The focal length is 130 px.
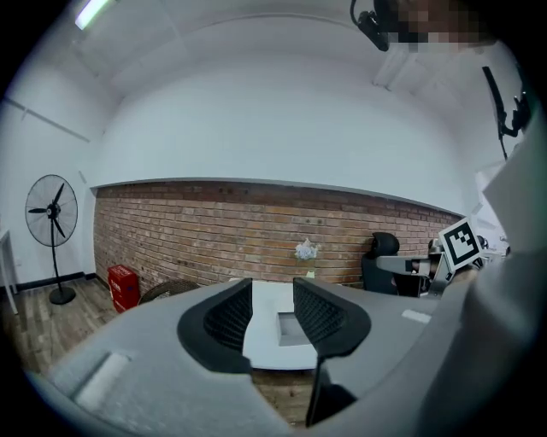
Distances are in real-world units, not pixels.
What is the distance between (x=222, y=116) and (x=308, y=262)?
1279mm

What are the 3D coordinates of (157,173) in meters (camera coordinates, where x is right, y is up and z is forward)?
(-0.921, 0.344, 0.787)

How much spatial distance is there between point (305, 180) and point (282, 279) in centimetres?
69.6

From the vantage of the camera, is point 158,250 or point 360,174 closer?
point 360,174

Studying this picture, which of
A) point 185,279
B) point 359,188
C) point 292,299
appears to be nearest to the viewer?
point 292,299

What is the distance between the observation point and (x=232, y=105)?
2.662 feet

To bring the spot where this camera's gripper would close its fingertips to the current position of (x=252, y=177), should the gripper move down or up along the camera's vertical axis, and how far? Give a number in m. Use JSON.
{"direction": "up", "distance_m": 0.302}

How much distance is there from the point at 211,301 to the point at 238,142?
3.081ft

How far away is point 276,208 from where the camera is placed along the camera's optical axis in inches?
35.54

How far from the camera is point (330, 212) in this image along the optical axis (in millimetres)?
898

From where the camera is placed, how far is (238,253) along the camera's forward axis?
882mm

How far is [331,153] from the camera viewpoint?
77.9cm

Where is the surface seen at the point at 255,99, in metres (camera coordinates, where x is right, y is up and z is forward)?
(-0.151, 0.944, 0.813)

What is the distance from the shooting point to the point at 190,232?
0.896 metres

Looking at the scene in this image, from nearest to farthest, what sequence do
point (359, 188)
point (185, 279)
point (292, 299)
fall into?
point (292, 299) → point (359, 188) → point (185, 279)

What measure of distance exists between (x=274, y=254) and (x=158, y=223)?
1035 millimetres

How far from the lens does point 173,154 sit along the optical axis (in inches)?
31.23

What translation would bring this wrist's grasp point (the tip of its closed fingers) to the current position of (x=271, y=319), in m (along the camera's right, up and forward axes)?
(-0.020, -0.400, 0.369)

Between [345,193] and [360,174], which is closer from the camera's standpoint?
[360,174]

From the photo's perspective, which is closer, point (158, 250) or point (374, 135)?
point (374, 135)

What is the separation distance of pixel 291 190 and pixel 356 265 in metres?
0.775

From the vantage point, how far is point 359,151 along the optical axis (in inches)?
30.70

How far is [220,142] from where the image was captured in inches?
31.16

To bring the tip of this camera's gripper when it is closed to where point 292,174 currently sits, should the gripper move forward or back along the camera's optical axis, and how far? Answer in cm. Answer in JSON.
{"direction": "forward", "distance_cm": 66.3}

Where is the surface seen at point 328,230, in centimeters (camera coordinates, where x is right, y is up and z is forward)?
(39.5, -9.5, 88.9)

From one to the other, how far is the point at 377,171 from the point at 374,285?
0.799 meters

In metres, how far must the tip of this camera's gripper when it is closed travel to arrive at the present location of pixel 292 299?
0.700
